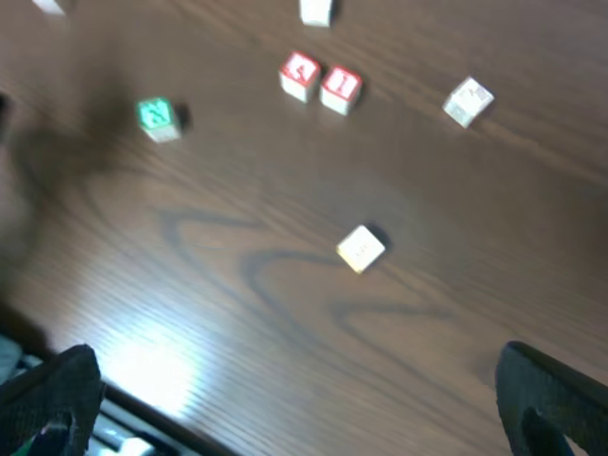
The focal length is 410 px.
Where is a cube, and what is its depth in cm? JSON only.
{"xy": [341, 86], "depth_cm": 40.9}
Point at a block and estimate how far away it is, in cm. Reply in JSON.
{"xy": [470, 99], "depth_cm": 39.9}
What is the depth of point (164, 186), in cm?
42.9
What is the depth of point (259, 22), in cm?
46.7
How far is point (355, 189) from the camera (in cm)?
41.7
